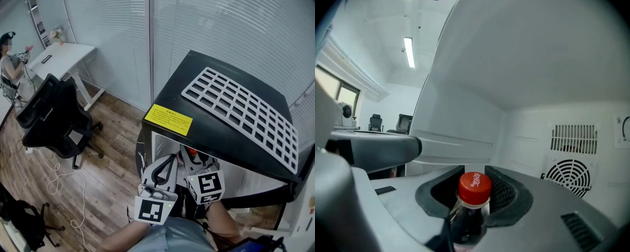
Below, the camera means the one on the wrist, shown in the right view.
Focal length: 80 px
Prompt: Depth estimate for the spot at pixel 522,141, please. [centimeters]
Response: 16.7 cm

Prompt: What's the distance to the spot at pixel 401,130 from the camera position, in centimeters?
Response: 58.5 cm

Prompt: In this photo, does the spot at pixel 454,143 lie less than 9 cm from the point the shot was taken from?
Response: No

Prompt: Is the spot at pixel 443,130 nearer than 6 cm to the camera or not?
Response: No

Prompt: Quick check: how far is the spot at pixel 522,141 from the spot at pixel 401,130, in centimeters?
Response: 85.2 cm

